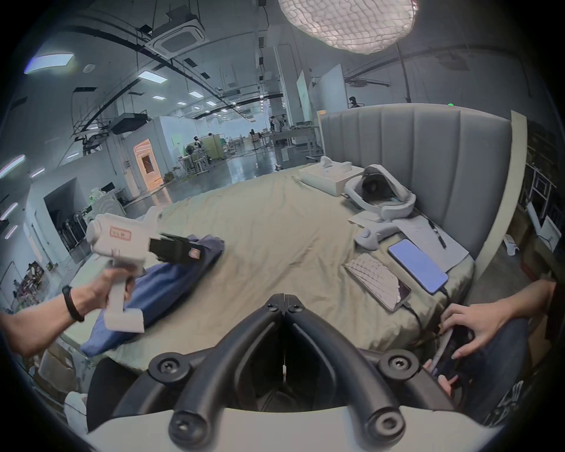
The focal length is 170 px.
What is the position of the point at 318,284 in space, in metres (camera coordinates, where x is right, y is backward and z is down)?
(0.076, -0.334, 0.122)

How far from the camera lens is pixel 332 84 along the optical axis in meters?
2.192

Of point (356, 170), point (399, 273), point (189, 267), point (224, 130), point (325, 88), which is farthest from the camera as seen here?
point (224, 130)

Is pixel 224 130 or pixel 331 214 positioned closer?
pixel 331 214

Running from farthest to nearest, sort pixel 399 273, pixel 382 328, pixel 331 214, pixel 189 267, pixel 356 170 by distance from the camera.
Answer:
pixel 356 170 > pixel 331 214 > pixel 189 267 > pixel 399 273 > pixel 382 328

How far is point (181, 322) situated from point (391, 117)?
861mm

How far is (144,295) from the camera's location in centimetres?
27.2

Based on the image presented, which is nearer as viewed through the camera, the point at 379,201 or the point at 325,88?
the point at 379,201

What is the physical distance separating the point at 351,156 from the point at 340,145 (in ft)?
0.390

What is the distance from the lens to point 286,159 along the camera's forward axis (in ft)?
12.533

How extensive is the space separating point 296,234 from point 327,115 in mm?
853

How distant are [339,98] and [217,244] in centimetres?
304.1

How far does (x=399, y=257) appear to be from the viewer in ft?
1.085

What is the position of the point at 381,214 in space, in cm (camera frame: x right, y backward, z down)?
(29.4, -44.1, -3.5)

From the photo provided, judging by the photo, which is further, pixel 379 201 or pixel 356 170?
pixel 356 170

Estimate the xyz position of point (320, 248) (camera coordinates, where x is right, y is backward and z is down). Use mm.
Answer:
(98, -421, 58)

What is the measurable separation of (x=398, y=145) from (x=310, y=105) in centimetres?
378.4

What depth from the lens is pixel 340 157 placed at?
35.65 inches

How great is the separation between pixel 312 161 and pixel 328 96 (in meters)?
1.439

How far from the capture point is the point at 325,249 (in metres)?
0.414

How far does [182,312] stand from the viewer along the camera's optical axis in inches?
12.30

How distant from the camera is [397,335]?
0.207 m

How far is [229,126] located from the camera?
18.609 ft
